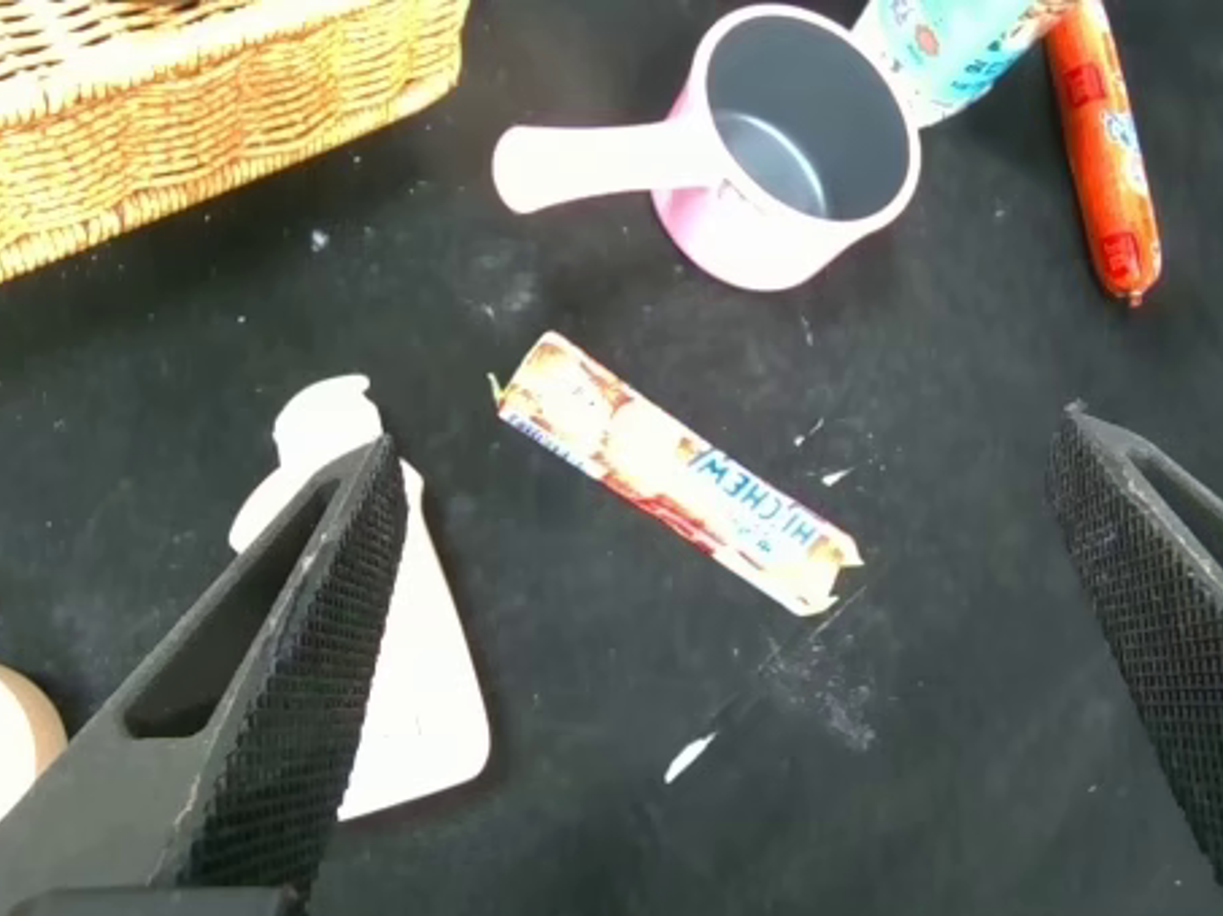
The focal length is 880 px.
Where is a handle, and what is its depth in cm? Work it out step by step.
Location: (554, 163)
Opposite edges: (602, 127), (605, 192)
Apparent size = √((605 - 602)² + (192 - 127)²) = 65 px
Physical size ≈ 1.9 cm
Depth = focal length × physical size / apparent size = 880 × 1.9 / 65 = 25.7 cm
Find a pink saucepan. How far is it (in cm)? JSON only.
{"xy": [776, 163], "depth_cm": 34.5}
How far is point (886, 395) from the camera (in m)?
0.344
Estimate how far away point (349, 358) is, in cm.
26.8
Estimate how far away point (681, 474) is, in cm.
27.8
